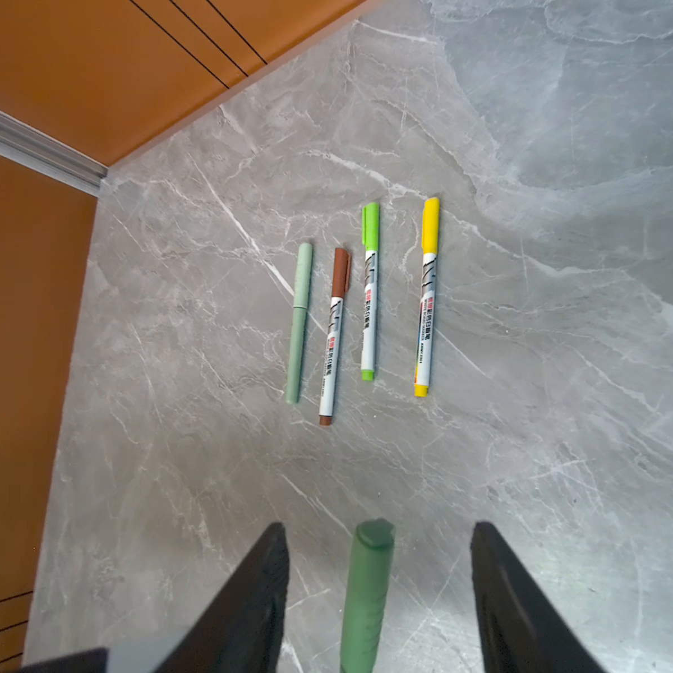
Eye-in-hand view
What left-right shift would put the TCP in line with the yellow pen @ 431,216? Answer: Right by 3.7 cm
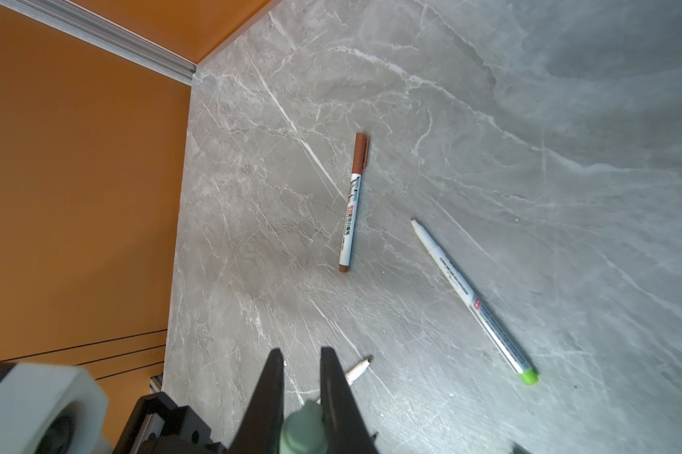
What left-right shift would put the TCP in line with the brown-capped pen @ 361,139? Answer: Right by 6.0 cm
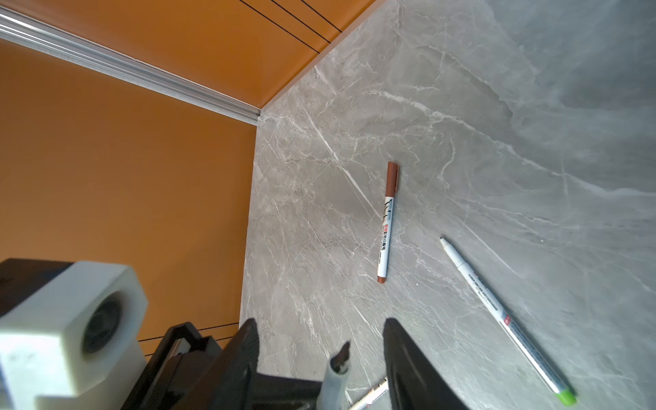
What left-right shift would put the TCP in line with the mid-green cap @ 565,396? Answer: Right by 16.5 cm
